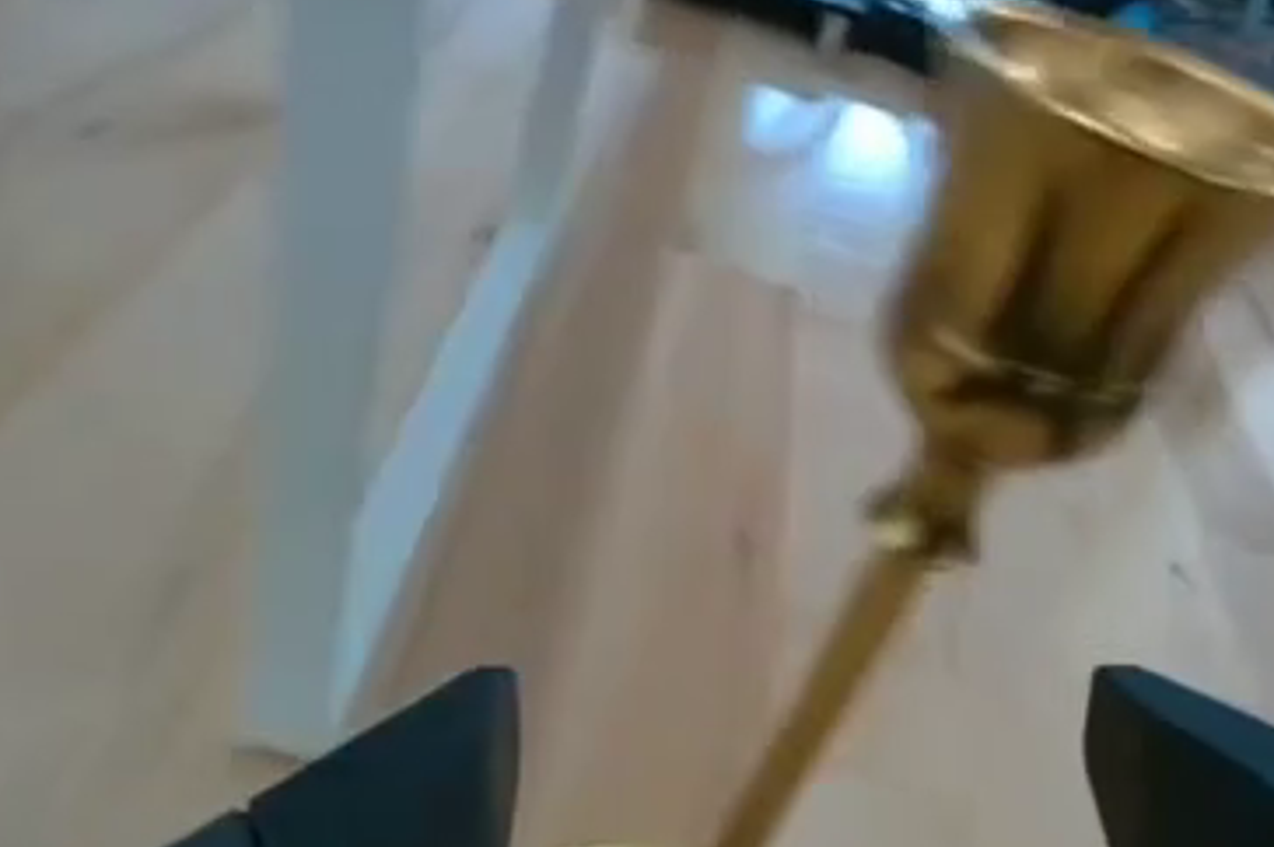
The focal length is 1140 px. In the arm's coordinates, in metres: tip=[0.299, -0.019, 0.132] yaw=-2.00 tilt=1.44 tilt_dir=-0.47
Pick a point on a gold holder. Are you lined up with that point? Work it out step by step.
Gold holder: pixel (1132, 166)
Going straight down, the gripper lands at: (812, 728)
Error right in the image ≈ 0.002 m
Error up in the image ≈ -0.012 m (measured parallel to the ground, though from here the point appears above the landing spot)
Image right, in the arm's axes = (cos(yaw), sin(yaw)) = (cos(-2.00), sin(-2.00)) = (-0.416, -0.909)
Image up, in the arm's axes = (-sin(yaw), cos(yaw)) = (0.909, -0.416)
Move = error right * image right + error up * image up = 0.002 * (-0.416, -0.909) + (-0.012) * (0.909, -0.416) = (-0.012, 0.003) m
Goal = tip + move = (0.299, -0.019) + (-0.012, 0.003) = (0.287, -0.016) m
Distance to move = sqrt((-0.012)^2 + 0.003^2) = 0.012 m
Lined up (within 0.02 m)? 0.012 < 0.02, so yes
